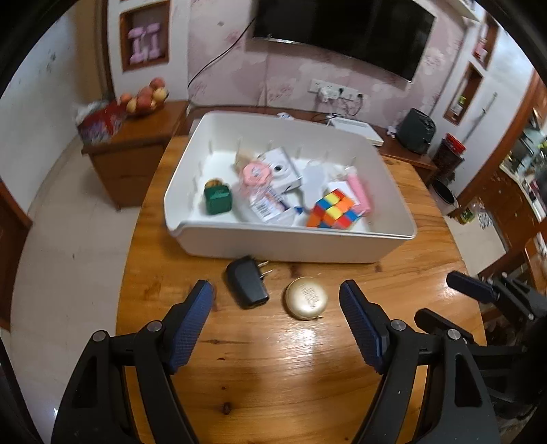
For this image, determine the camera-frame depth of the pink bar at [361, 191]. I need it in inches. approximately 13.5 inches
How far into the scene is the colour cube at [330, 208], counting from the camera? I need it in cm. approximately 26.6 centimetres
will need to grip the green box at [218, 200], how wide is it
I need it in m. approximately 0.037 metres
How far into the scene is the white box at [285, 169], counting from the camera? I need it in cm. approximately 32.5 centimetres
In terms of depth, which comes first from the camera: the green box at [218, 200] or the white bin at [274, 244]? the white bin
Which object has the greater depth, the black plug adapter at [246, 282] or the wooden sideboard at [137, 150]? the wooden sideboard
